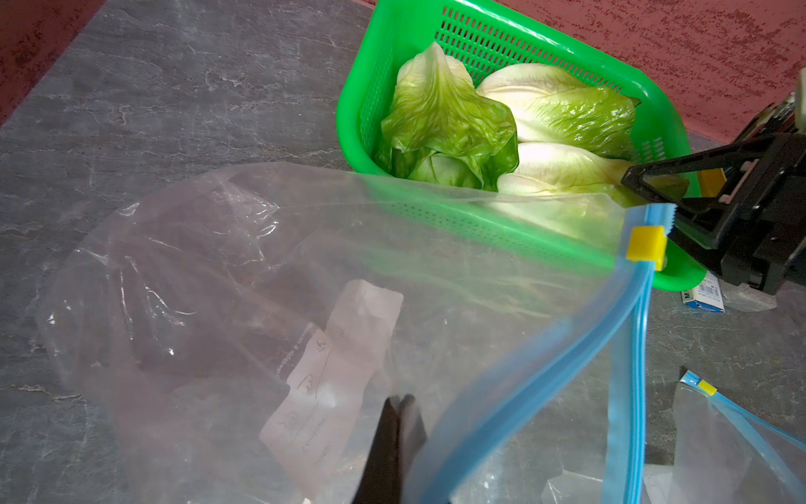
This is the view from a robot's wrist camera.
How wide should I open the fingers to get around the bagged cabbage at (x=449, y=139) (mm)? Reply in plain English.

The breadth of the bagged cabbage at (x=449, y=139) is about 115 millimeters.

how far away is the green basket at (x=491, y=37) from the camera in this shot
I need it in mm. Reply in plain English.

Relative to the camera, the green basket at (x=491, y=37) sits at a depth of 338 millimeters.

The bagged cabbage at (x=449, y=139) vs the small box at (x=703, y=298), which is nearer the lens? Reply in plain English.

Depth-wise, of the bagged cabbage at (x=449, y=139) and the small box at (x=703, y=298), the nearer is the bagged cabbage.

